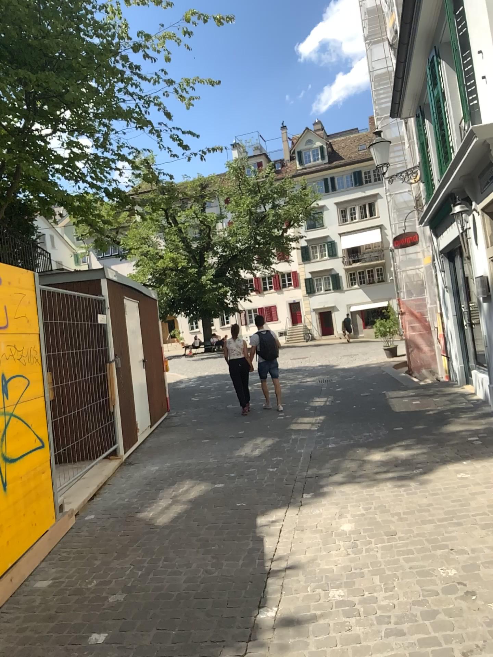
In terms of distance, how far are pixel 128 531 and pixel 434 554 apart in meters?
2.35

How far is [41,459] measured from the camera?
4.12 meters

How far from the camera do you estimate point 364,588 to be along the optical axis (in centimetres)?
293

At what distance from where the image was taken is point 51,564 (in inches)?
152

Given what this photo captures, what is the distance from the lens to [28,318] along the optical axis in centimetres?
405

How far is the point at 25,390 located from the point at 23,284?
772 mm

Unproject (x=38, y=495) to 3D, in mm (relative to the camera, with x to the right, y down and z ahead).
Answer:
(-1529, 1235, 4039)

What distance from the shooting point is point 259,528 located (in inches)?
159

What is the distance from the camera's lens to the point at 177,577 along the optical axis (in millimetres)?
3436

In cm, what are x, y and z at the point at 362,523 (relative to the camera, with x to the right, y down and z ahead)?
(79, 136, 380)

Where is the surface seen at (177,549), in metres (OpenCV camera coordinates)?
(-0.49, 1.57, 3.88)

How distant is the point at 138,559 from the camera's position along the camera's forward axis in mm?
3781

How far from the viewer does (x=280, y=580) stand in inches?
126

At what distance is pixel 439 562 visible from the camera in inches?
121
